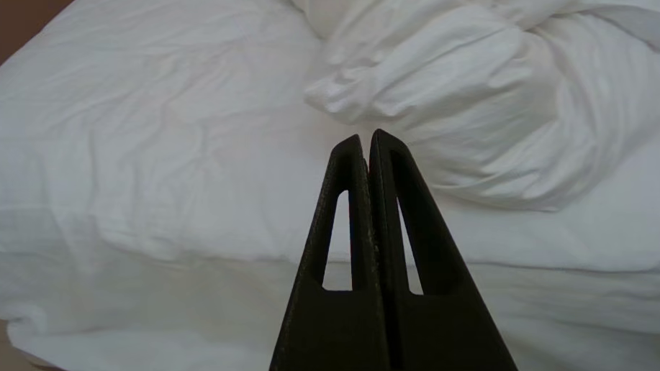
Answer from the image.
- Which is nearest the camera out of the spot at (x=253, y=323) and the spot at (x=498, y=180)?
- The spot at (x=498, y=180)
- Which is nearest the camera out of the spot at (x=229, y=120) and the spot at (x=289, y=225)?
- The spot at (x=289, y=225)
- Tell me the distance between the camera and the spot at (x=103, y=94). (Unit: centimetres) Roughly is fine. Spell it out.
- Fifty-seven centimetres
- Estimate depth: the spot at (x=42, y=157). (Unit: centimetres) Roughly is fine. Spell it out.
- Fifty-one centimetres
